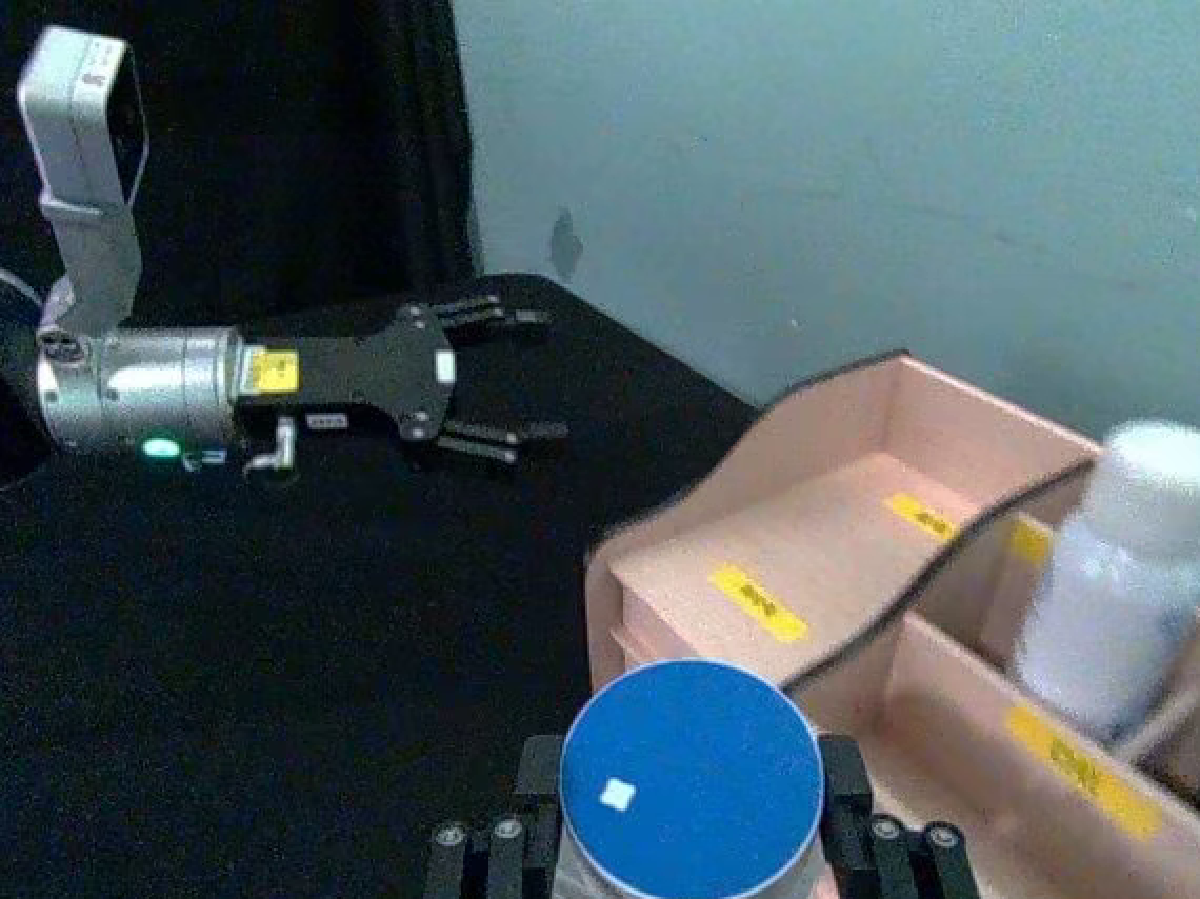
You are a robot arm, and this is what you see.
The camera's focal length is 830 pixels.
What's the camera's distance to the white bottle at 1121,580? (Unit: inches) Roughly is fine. 9 in
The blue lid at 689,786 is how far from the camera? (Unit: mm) 146 mm
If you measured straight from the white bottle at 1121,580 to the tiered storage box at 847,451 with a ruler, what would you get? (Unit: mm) 194 mm
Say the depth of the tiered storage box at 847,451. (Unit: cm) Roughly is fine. 42 cm
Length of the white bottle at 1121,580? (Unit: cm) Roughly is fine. 10 cm
